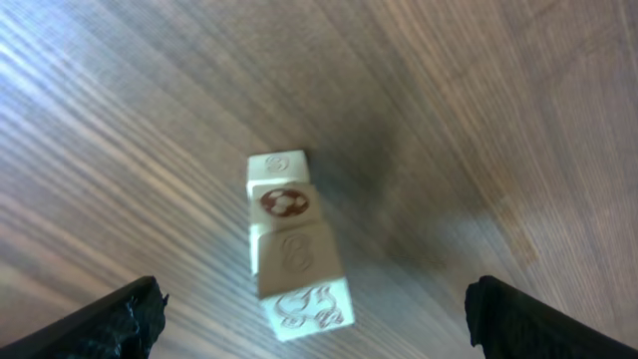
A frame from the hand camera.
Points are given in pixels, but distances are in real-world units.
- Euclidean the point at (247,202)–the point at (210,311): 105 millimeters
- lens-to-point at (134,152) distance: 168 millimeters
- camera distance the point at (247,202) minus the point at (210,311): -47 millimeters
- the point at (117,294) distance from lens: 79 millimeters
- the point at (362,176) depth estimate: 198 millimeters
